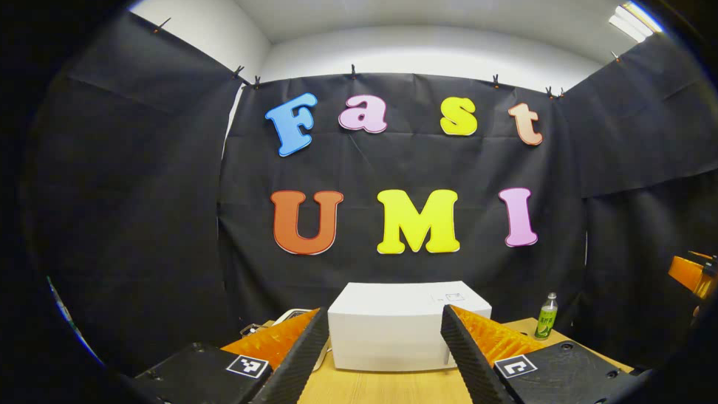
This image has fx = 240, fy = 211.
### What's the straight distance from the spot at [332, 170] over to the spot at [426, 56]? (in cm) Return JSON.
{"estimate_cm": 114.6}

### Who's closer to the camera, the spot at [426, 56] or the spot at [213, 277]? Return JSON.
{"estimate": "spot at [213, 277]"}

### Tell me how far it is between the spot at [340, 305] and the spot at [213, 277]. (in cm) Return JSON.
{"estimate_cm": 66.9}

### Which of these two is further from the camera: the spot at [565, 157], the spot at [340, 305]? Return JSON.
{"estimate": "spot at [565, 157]"}

### Depth of the spot at [332, 170] from the viewer? (in cm) Return JSON.
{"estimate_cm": 97.4}

### What's the range from the camera to the spot at [379, 187]? (in cm) Return JSON.
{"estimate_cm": 95.6}

